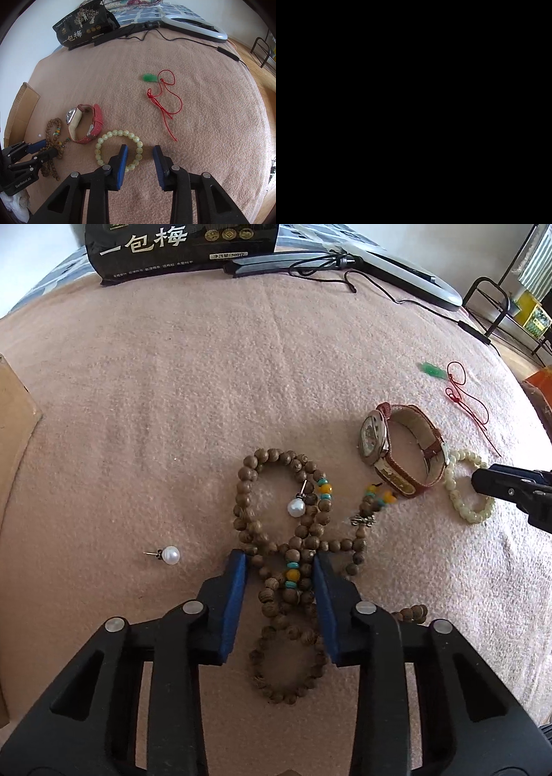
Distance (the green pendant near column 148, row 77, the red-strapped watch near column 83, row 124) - 5.1 inches.
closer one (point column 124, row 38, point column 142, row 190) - Point column 142, row 190.
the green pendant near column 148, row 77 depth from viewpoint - 6.4 inches.
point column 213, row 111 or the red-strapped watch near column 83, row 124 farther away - The red-strapped watch near column 83, row 124.
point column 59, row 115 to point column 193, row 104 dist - 9.5 inches.
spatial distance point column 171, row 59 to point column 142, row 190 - 8.6 inches.
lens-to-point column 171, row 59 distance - 6.9 inches.
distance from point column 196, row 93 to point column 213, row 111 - 1.5 inches.
